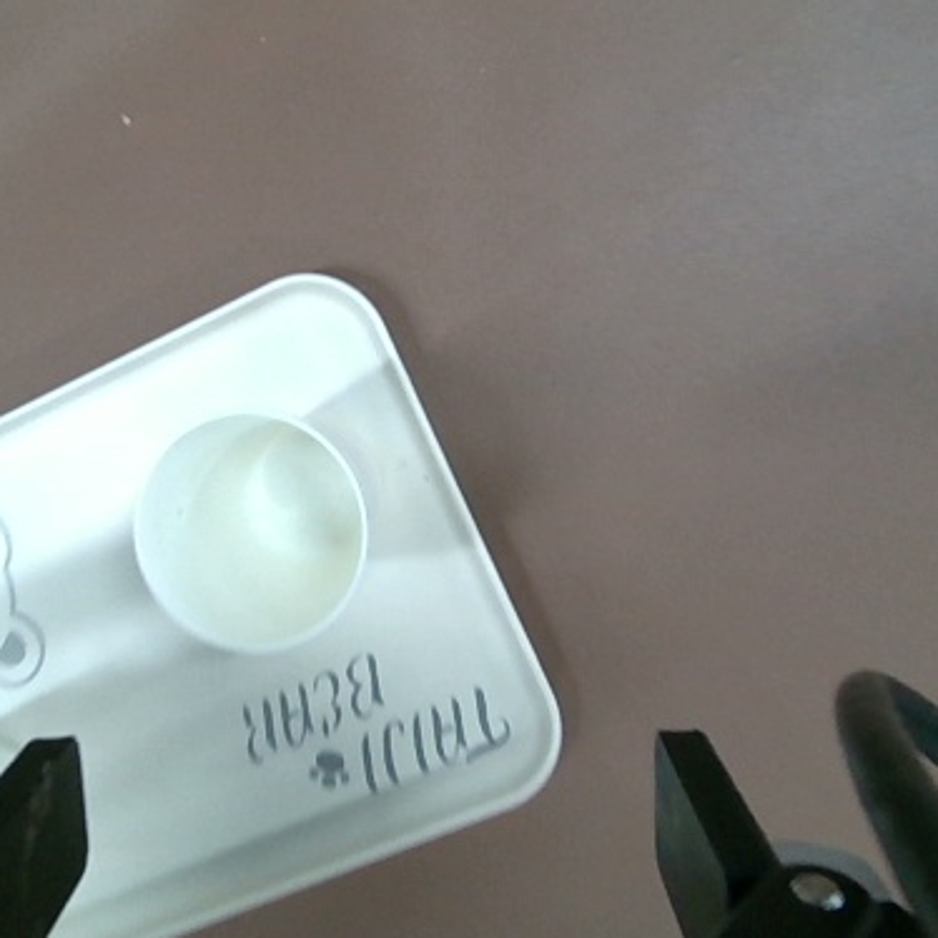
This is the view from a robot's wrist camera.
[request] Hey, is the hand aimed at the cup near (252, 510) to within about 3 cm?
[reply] No
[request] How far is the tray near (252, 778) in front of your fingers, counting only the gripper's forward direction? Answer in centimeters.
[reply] Still 21.9 cm.
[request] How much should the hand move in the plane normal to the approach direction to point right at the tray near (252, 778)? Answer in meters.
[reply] It's 0.061 m to the left and 0.123 m down in the gripper's frame.
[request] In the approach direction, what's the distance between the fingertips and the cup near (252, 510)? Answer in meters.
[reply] 0.227 m in the pointing direction.
